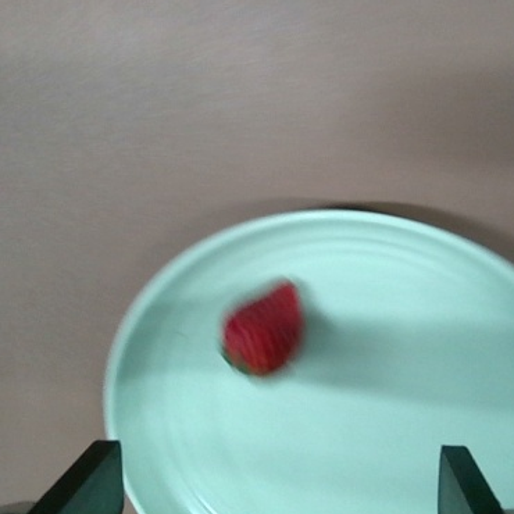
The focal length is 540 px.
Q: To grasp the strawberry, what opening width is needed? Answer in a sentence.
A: The real width of the strawberry is roughly 3.4 centimetres.
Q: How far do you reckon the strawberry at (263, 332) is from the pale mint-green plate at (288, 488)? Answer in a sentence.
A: The straight-line distance between the strawberry at (263, 332) and the pale mint-green plate at (288, 488) is 9.3 centimetres.
